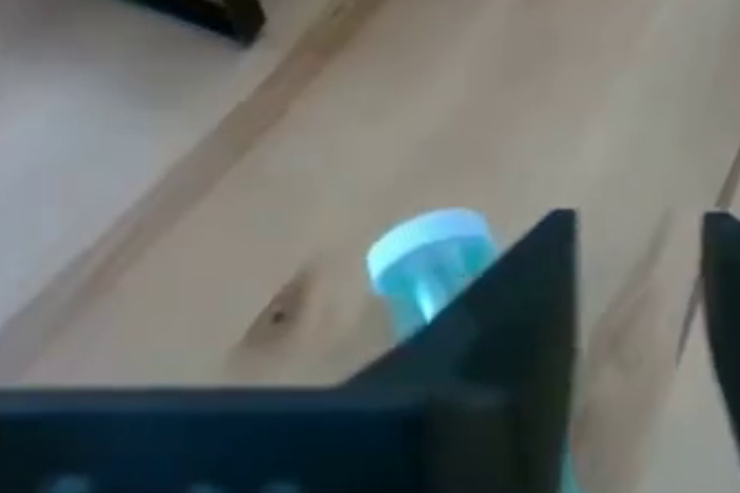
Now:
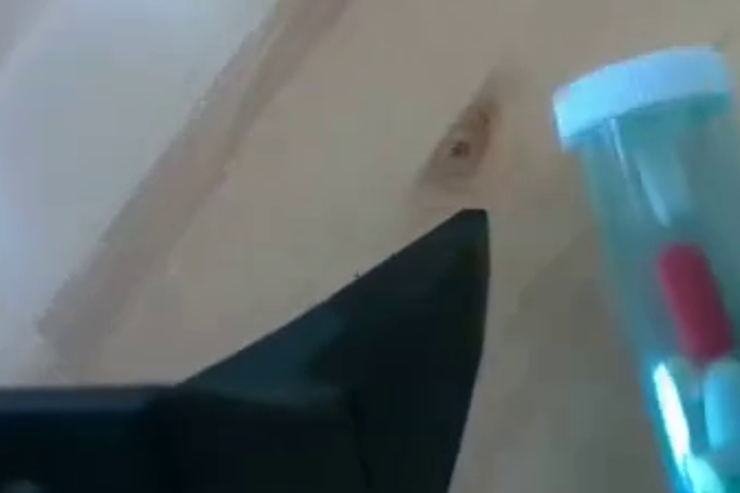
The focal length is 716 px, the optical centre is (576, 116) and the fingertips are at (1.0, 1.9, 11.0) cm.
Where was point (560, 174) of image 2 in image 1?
[362, 321]
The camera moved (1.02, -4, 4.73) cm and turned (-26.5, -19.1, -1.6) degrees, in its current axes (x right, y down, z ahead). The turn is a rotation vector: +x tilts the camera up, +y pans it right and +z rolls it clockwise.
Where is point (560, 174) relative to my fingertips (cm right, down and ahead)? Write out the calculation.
Match in image 1: (362, 321)
Lens distortion: small
Without the rotation = (362, 321) rotated by (26.5, 19.1, 1.6) degrees = (612, -24)
Shift in y = -24 − 174 = -198 px
Pixels from centre = -24 − 116 = -140 px
Depth = (focal length × move down − pixels from centre × move ahead) ÷ shift = (716 × (-4) − (-140) × 4.73) ÷ (-198) = (-2864 − (-662.2)) ÷ (-198) = -2201.8 ÷ (-198) = 11.1 cm
Right of the camera = (x − centre x) × depth ÷ focal length = (560 − 576) × 11.1 ÷ 716 = -0.2 cm
Down from the camera = (y − centre y) × depth ÷ focal length = (174 − 116) × 11.1 ÷ 716 = 0.9 cm
From the fingertips = (right, down, depth) − fingertips = (-0.2, 0.9, 11.1) − (1.0, 1.9, 11.0) = (-1.2, -1.0, 0.1) cm
Between the fingers? yes
